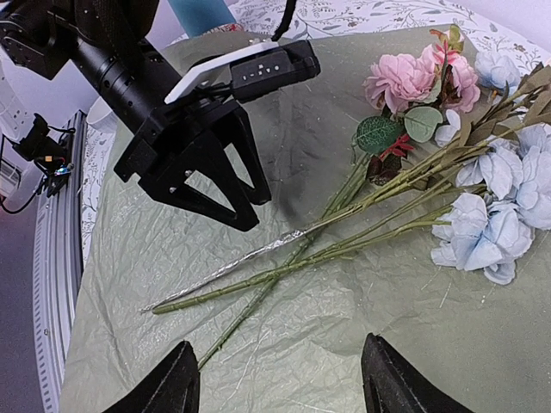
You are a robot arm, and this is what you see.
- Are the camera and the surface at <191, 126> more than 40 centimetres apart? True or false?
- False.
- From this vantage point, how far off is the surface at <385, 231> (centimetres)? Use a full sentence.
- The distance from the camera to the surface at <385, 231> is 22.5 centimetres.
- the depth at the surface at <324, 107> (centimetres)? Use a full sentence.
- Measured from the camera, the surface at <324, 107> is 31.3 centimetres away.
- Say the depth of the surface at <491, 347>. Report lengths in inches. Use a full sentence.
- Seen from the camera, the surface at <491, 347> lies at a depth of 5.6 inches.
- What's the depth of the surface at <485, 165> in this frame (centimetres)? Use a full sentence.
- From where the picture was taken, the surface at <485, 165> is about 16.5 centimetres away.
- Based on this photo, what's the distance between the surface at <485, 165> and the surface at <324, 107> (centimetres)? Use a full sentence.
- The segment joining the surface at <485, 165> and the surface at <324, 107> has a length of 19.2 centimetres.
